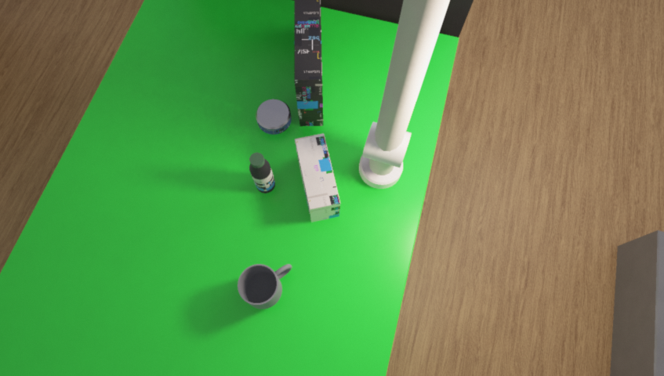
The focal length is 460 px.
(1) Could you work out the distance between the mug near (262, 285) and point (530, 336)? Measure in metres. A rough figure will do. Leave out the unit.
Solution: 1.05
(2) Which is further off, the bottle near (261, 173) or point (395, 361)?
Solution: point (395, 361)
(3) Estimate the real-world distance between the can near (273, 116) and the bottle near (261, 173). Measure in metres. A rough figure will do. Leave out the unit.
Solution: 0.20
